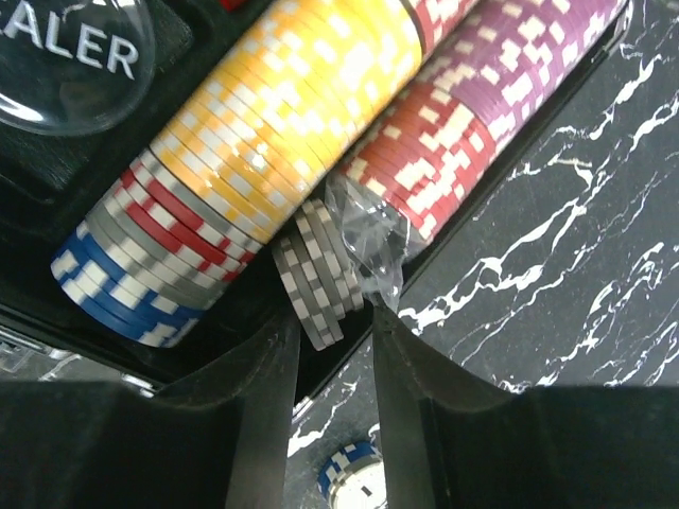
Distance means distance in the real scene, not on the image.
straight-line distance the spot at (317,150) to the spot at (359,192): 0.02 metres
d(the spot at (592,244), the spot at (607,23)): 0.16 metres
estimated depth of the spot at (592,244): 0.26 metres
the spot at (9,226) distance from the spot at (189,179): 0.05 metres
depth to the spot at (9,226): 0.10 metres
